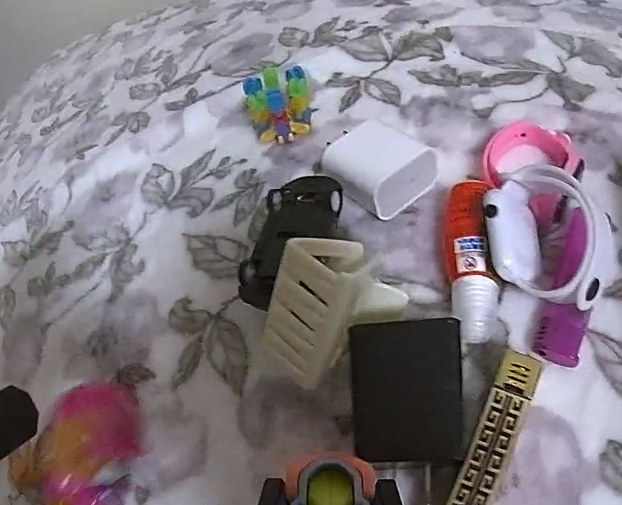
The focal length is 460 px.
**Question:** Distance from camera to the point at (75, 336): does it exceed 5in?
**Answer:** Yes

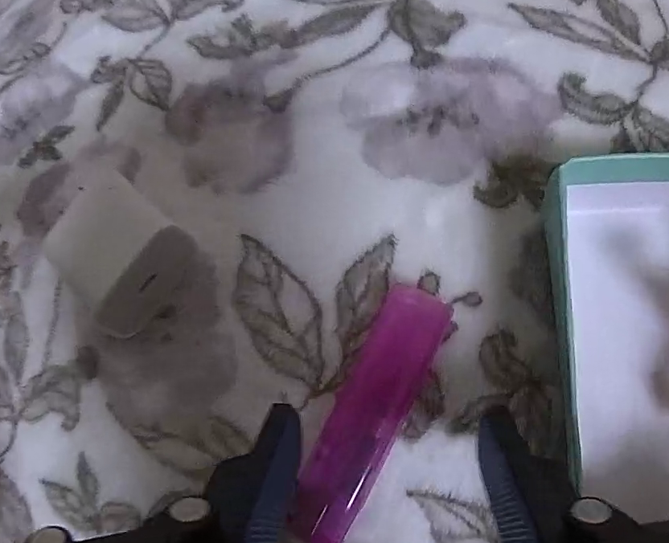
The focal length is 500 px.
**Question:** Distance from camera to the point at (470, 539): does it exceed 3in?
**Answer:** Yes

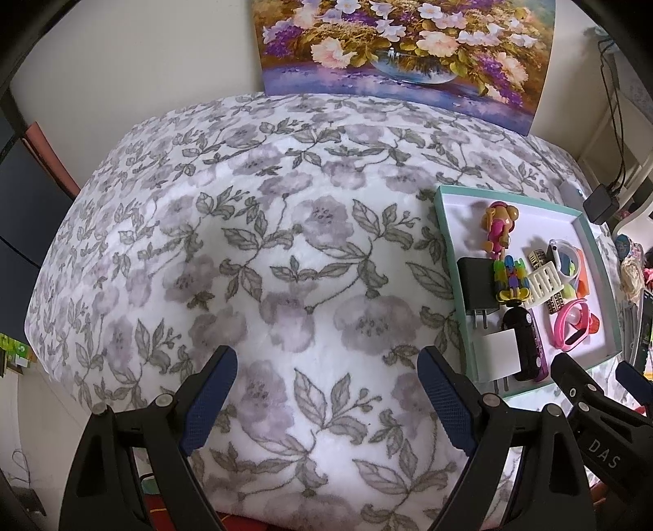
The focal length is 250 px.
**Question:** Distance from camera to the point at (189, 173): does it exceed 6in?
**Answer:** Yes

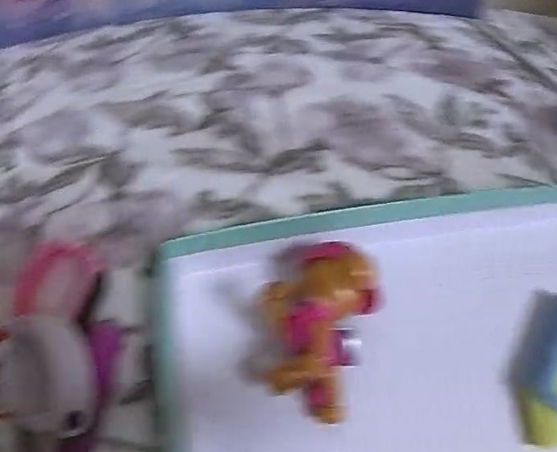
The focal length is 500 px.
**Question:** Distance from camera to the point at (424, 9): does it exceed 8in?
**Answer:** Yes

